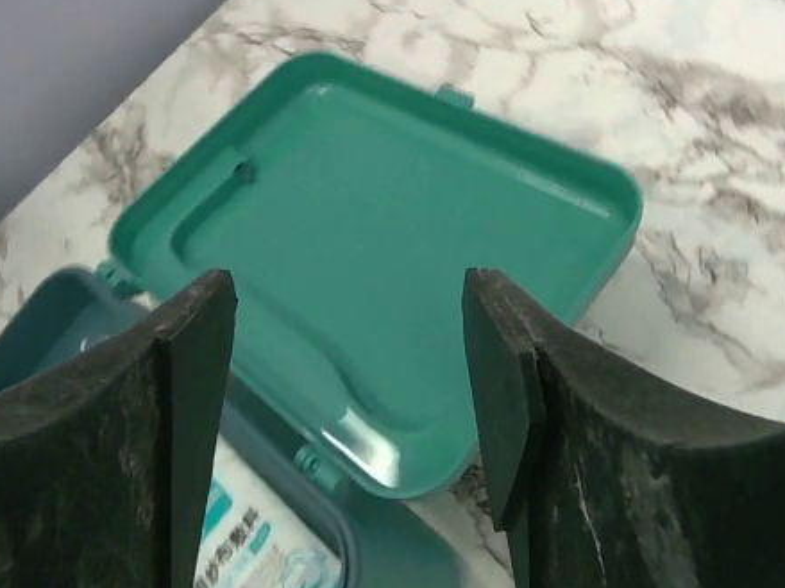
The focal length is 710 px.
the lid seen at (347, 190) forward separation from the gripper tips along the gripper's pointing direction = 5.7 inches.
sideways offset of the bagged tape roll from fingertips = Left: 1.4 inches.
the lid seen at (347, 190) left/right from fingers = Left: 0.3 inches.
